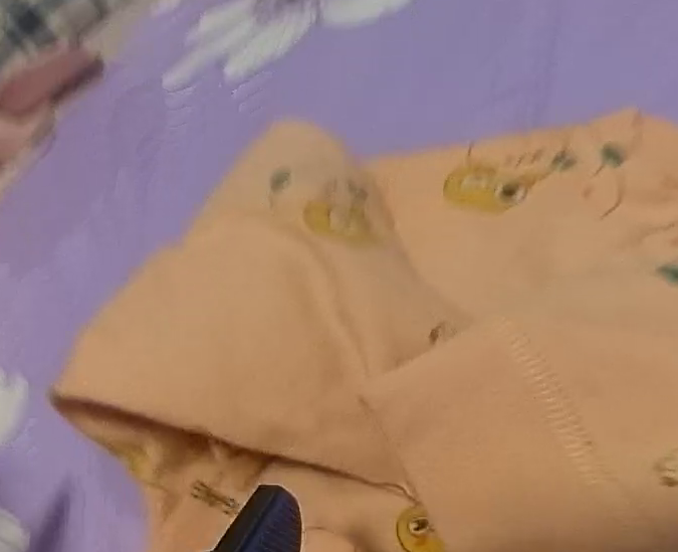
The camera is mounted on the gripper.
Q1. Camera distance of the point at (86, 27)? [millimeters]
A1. 714 mm

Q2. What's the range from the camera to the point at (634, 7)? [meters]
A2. 0.287 m

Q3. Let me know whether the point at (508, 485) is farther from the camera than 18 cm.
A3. nope

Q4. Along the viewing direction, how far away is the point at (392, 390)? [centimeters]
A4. 14.6 cm

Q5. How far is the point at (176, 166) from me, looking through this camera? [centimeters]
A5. 35.0 cm

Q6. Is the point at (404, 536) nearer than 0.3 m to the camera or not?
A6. yep

